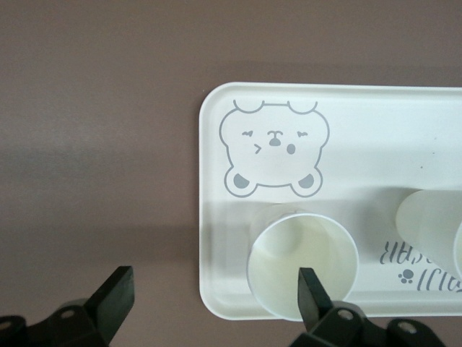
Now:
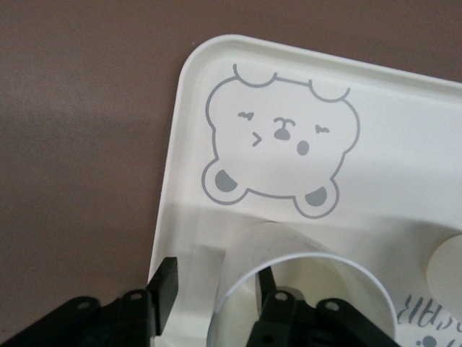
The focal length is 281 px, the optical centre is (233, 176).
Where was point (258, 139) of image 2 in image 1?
[258, 148]
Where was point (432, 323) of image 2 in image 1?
[407, 259]
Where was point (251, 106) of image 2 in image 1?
[250, 126]
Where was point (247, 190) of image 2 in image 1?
[257, 184]
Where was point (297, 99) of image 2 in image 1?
[281, 116]
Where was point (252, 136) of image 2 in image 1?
[254, 147]
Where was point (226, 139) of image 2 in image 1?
[236, 152]
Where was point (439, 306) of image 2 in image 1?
[410, 246]
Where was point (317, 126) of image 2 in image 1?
[298, 132]
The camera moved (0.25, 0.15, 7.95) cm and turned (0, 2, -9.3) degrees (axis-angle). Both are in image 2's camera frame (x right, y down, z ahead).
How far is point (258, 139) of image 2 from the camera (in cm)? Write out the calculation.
Same point in image 1: (258, 148)
Lens distortion: small
Corrected for the turn = (258, 148) rotated by (0, -2, 9.3) degrees = (252, 152)
Disparity in y = 152 - 139 = 13 px
Pixels from centre = 152 - 176 = -24 px
Depth = (focal length * move down - pixels from centre * move ahead) / disparity = (281 * 0.15 - (-24) * 7.95) / 13 = (42.15 - (-190.8)) / 13 = 232.95 / 13 = 17.9 cm
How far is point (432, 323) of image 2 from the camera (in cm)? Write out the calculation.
Same point in image 1: (407, 259)
Lens distortion: small
Corrected for the turn = (407, 259) rotated by (0, -2, 9.3) degrees = (379, 283)
Disparity in x = 379 - 432 = -53 px
Pixels from centre = 379 - 233 = 146 px
Depth = (focal length * move right - pixels from centre * move ahead) / disparity = (281 * 0.25 - 146 * 7.95) / (-53) = (70.25 - 1160.7) / (-53) = -1090.45 / (-53) = 20.6 cm
